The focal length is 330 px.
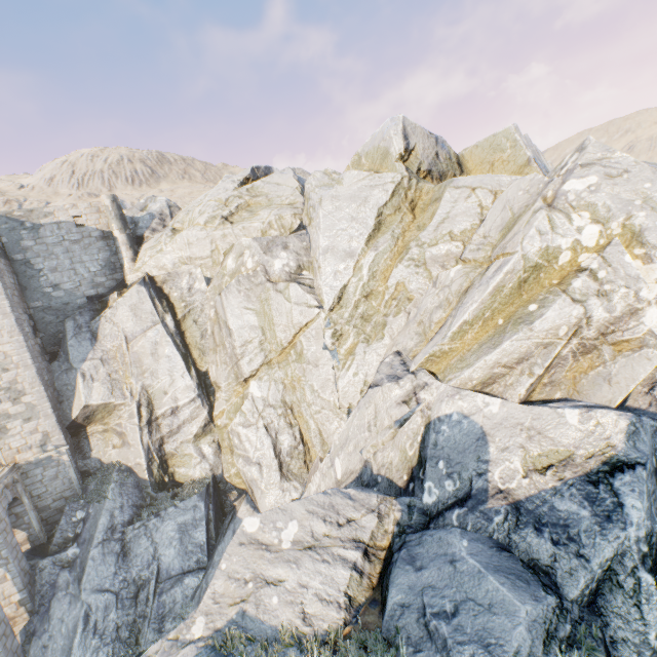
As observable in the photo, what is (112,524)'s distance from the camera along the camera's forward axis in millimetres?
17125

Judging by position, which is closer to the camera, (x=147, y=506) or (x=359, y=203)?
(x=359, y=203)

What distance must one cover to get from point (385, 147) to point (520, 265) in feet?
37.9

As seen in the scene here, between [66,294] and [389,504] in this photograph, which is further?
[66,294]

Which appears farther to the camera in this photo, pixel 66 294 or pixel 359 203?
pixel 66 294

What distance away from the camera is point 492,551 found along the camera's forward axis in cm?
530

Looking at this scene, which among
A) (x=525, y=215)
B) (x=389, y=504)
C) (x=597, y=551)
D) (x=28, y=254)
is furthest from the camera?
(x=28, y=254)

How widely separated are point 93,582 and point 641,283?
924 inches

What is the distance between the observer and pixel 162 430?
19.3m

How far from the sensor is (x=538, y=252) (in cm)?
814

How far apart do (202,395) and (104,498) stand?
728cm

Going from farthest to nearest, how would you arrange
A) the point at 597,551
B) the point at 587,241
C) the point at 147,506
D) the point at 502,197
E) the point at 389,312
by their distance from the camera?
the point at 147,506 > the point at 389,312 > the point at 502,197 > the point at 587,241 > the point at 597,551

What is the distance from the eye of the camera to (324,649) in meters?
5.05

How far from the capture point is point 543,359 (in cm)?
747

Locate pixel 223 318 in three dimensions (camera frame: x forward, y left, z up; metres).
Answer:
(18.75, 6.01, 0.56)

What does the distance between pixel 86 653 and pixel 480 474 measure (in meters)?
18.8

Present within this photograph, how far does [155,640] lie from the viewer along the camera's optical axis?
14.3 m

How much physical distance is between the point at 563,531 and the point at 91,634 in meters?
19.7

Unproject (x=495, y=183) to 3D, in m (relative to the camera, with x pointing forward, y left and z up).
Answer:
(13.46, -6.84, 5.95)

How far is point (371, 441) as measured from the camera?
9.76m

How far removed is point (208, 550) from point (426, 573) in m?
14.3

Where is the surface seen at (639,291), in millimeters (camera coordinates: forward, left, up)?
(6688, -6322, 763)

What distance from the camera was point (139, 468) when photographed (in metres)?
18.6
